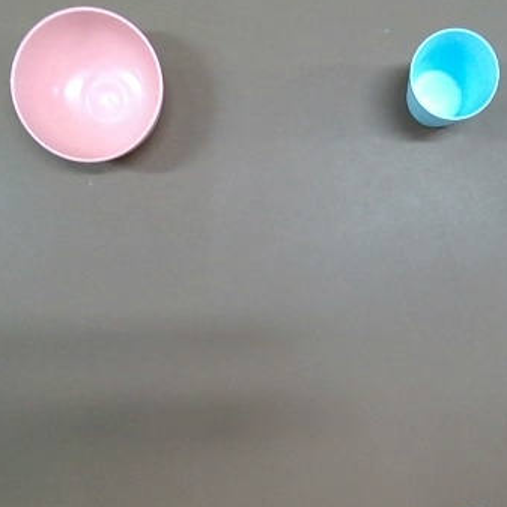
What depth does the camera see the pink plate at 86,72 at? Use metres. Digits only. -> 0.541
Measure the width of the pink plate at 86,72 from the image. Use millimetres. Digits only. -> 134
